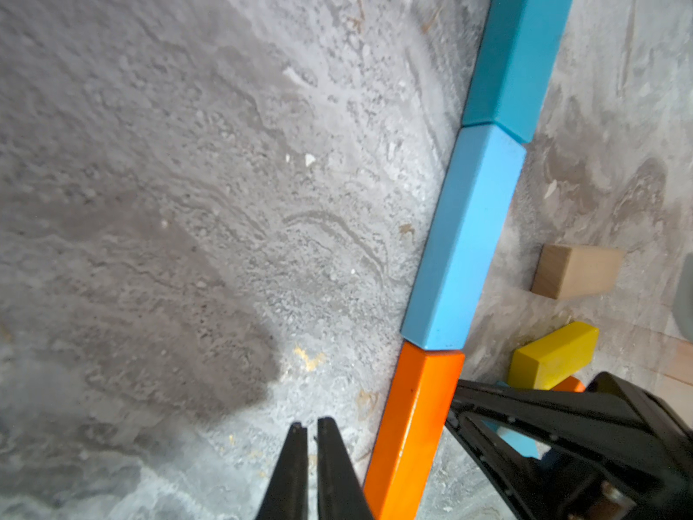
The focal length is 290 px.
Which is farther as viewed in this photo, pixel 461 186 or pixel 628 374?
pixel 628 374

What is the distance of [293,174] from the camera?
0.089 meters

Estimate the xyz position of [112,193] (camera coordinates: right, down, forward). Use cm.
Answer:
(-5.5, -1.5, 6.3)

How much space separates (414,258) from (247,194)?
76 mm

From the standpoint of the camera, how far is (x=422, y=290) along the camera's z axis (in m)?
0.128

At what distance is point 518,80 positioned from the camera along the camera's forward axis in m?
0.117

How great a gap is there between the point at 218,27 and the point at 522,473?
19.5cm

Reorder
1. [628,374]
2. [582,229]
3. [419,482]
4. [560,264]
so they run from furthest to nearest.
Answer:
[628,374] > [582,229] > [560,264] > [419,482]

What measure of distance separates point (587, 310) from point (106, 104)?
332 millimetres

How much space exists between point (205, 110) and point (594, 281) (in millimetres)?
246

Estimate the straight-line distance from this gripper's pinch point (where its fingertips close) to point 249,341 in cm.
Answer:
3.4

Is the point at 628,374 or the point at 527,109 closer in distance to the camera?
the point at 527,109

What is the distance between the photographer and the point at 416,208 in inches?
4.83

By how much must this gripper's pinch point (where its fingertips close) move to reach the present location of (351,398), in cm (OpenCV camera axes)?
(1.3, 0.3, 3.2)

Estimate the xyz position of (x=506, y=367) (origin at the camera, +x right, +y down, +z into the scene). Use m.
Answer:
(0.104, 0.067, 0.205)

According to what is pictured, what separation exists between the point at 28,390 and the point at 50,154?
0.052m

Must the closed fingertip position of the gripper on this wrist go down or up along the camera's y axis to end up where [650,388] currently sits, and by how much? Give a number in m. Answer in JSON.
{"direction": "down", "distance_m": 0.138}

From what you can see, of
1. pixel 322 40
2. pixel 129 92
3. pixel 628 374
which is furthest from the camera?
pixel 628 374

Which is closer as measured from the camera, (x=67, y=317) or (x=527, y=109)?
(x=67, y=317)

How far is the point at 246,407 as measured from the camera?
96mm

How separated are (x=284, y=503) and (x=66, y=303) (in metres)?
0.066

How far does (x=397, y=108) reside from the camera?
0.106m

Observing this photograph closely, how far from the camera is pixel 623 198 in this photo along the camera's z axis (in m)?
0.248

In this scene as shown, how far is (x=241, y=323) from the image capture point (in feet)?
0.292

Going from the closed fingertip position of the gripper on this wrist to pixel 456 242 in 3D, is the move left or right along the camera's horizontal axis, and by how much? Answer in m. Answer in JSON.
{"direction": "right", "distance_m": 0.053}

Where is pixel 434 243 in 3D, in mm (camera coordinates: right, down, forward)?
(36, -6, 127)

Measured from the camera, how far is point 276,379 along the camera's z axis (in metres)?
0.101
